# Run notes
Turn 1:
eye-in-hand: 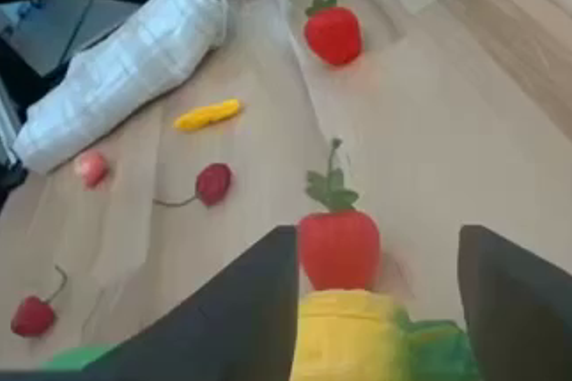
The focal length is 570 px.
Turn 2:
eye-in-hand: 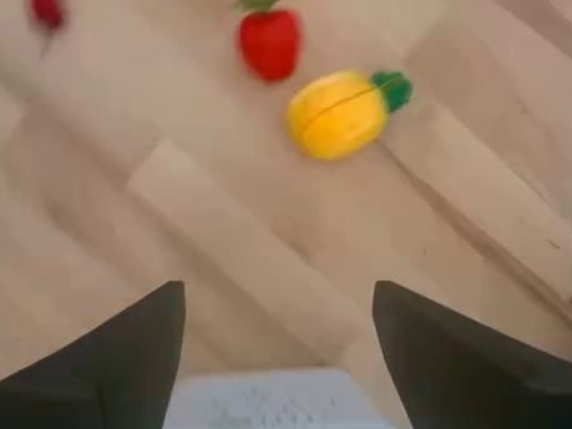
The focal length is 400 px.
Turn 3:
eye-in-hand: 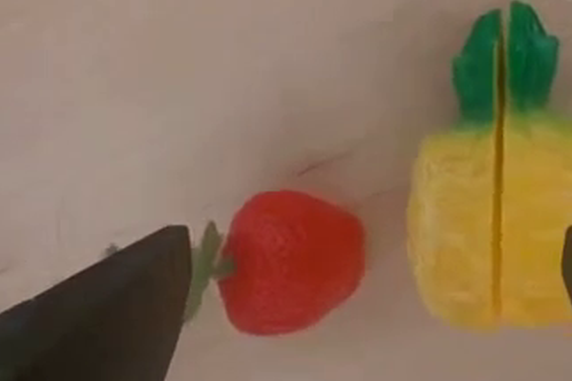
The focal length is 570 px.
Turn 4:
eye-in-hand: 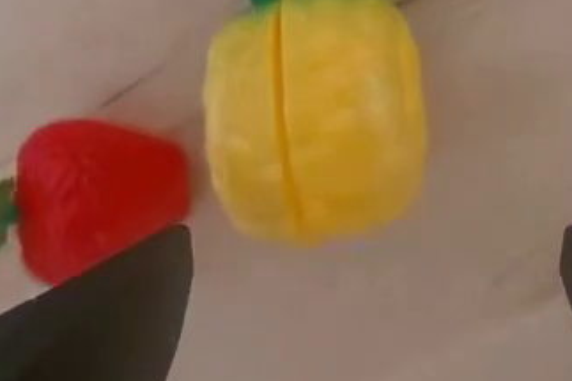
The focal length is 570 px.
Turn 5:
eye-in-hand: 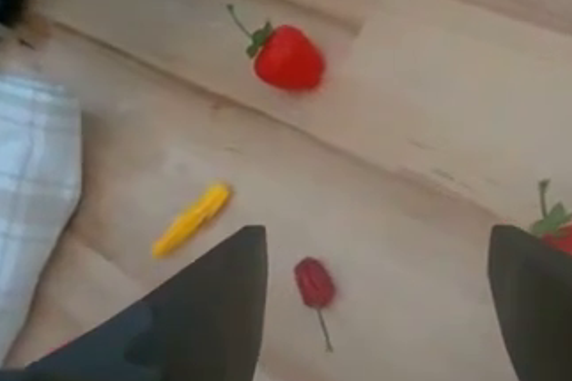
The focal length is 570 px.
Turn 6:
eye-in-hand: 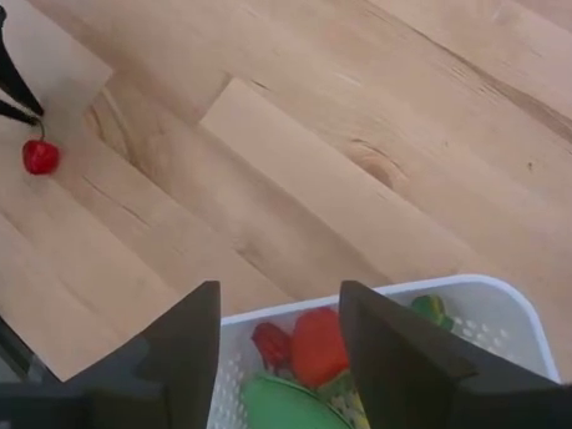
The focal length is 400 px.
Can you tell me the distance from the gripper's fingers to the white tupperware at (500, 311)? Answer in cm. Something like 10.9 cm.
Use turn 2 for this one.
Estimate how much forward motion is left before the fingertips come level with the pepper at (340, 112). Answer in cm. It's 13.5 cm.
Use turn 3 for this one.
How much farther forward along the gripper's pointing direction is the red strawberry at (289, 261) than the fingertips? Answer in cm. Around 3.2 cm to go.
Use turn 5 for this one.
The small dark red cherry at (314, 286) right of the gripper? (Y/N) N
